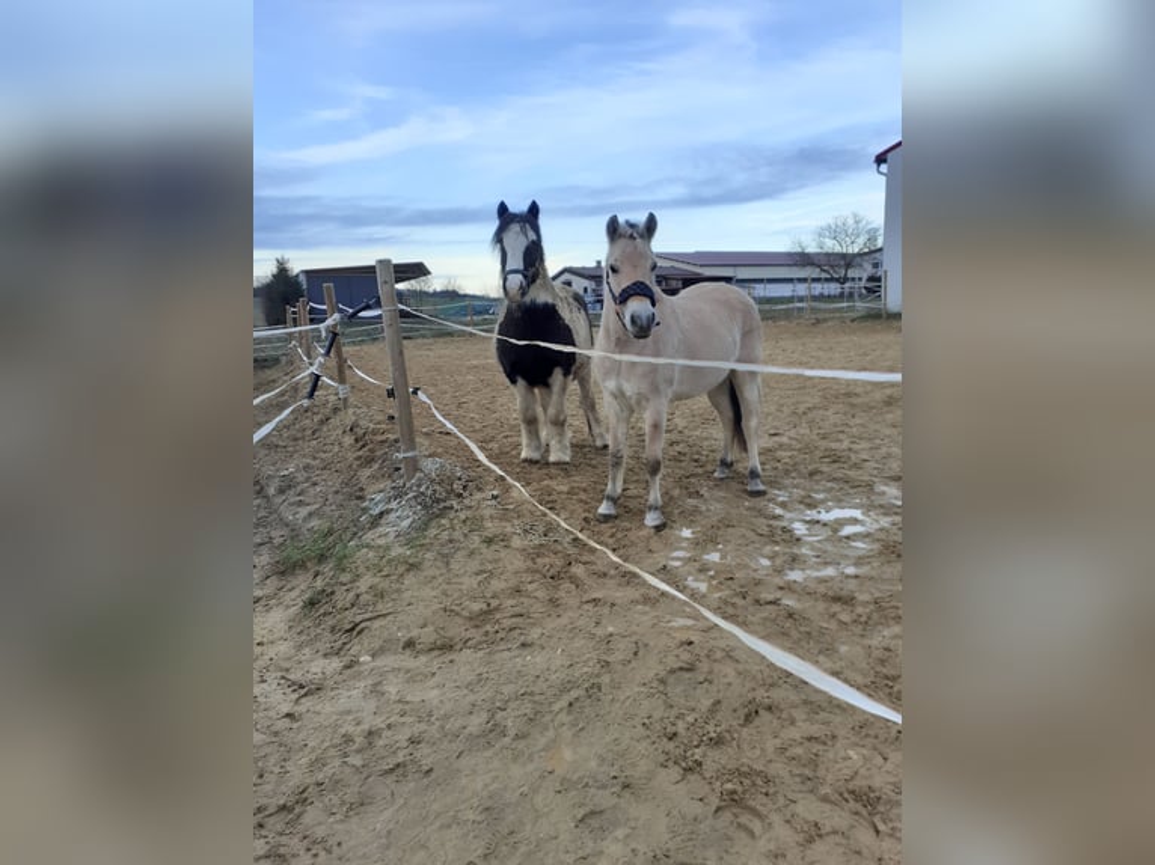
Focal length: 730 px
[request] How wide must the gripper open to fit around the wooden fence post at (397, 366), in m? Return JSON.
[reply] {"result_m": 0.090}
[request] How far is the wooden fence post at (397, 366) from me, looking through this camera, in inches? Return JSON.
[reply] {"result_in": 172.5}
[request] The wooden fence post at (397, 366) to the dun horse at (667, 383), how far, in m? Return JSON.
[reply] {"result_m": 1.603}
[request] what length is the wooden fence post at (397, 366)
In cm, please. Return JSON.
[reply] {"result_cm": 132.0}
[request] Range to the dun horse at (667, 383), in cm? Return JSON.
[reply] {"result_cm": 412.4}
